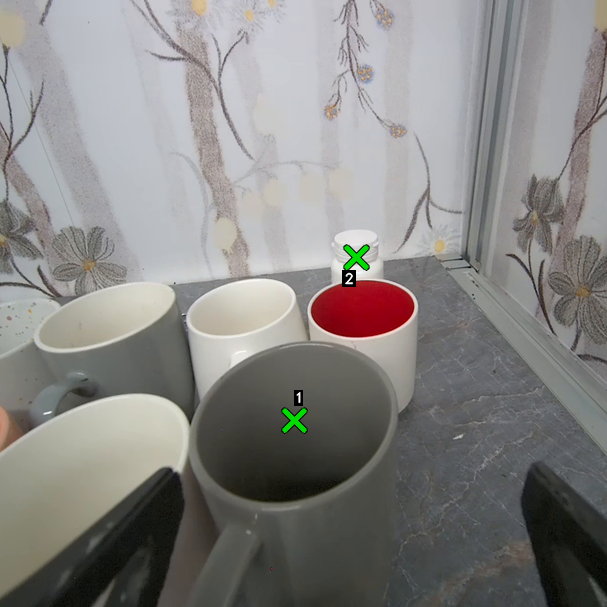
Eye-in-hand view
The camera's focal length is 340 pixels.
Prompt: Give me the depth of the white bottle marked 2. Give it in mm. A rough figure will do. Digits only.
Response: 301

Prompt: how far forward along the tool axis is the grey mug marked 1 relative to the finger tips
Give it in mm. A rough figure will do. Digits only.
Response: 72

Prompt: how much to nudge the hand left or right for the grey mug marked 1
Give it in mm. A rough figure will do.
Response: left by 27

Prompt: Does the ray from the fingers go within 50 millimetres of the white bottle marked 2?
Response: Yes.

